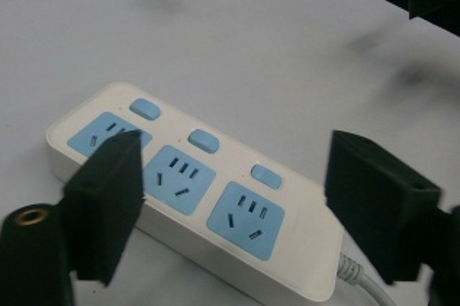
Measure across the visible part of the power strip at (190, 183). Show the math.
True size ≈ 16.4 cm
Edges: (73, 112), (336, 272)
Apparent size = √((336 − 73)² + (272 − 112)²) = 308 px
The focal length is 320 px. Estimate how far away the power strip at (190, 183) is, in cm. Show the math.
Depth = focal length × true size ÷ apparent size = 320 × 16.4 ÷ 308 = 17.0 cm
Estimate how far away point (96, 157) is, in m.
0.084
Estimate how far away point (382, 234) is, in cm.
7.4
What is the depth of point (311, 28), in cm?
39.7
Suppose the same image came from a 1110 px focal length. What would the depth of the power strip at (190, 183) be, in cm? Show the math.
Depth = focal length × true size ÷ apparent size = 1110 × 16.4 ÷ 308 = 59.1 cm
